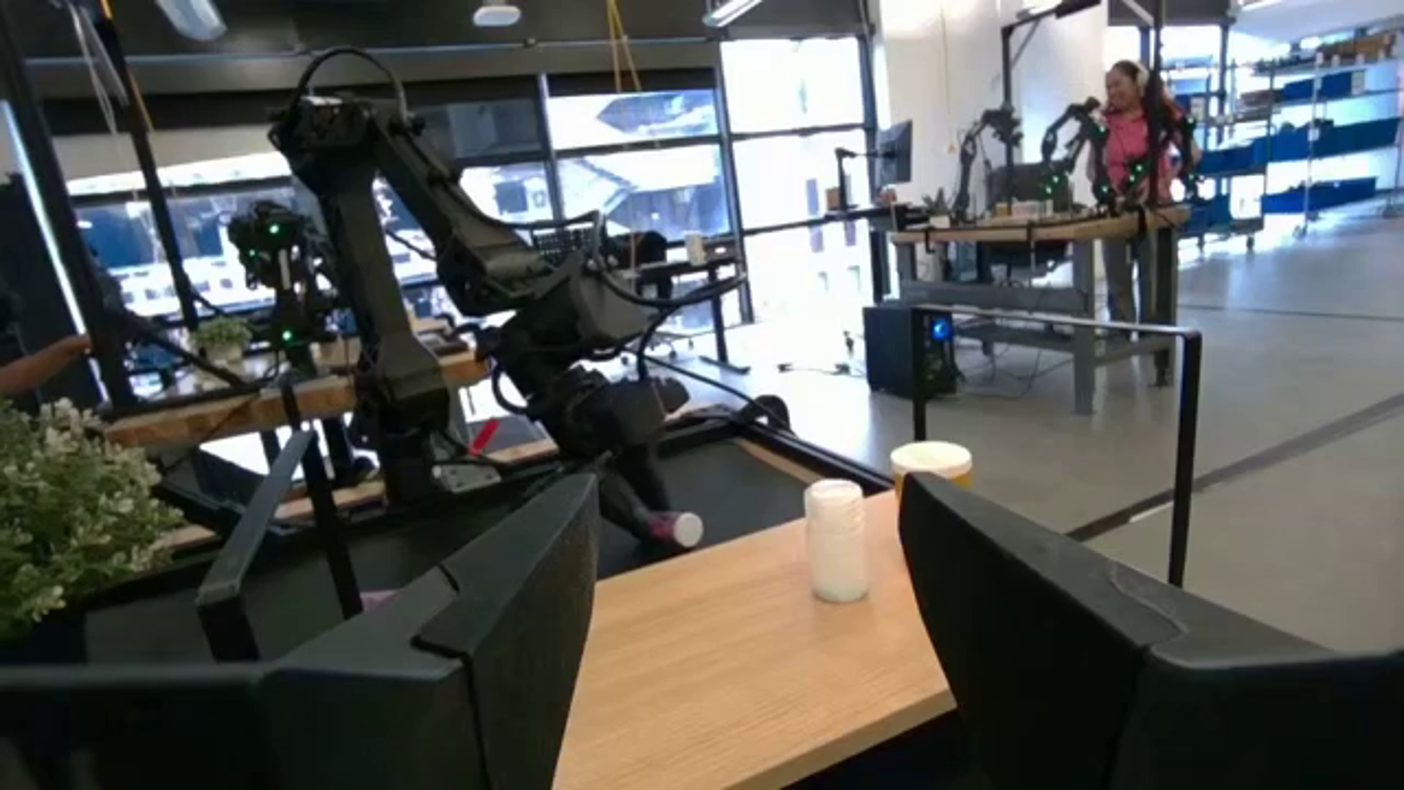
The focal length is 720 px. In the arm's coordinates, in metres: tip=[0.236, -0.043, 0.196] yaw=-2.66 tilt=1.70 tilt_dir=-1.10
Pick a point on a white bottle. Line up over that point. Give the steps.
White bottle: at (834, 540)
Spot straight below the gripper: below the image
Gap right in the image ~ 0.056 m
Gap up in the image ~ 0.290 m
Image right, in the arm's axes = (cos(yaw), sin(yaw)) = (cos(-2.66), sin(-2.66)) = (-0.886, -0.463)
Image up, in the arm's axes = (-sin(yaw), cos(yaw)) = (0.463, -0.886)
Move = gap right * image right + gap up * image up = 0.056 * (-0.886, -0.463) + 0.290 * (0.463, -0.886) = (0.085, -0.283) m
New position = tip + move = (0.236, -0.043) + (0.085, -0.283) = (0.321, -0.326) m
Distance to move = sqrt(0.085**2 + (-0.283)**2) = 0.295 m
Already lined up (within 0.02 m)? 0.295 >= 0.02, so no
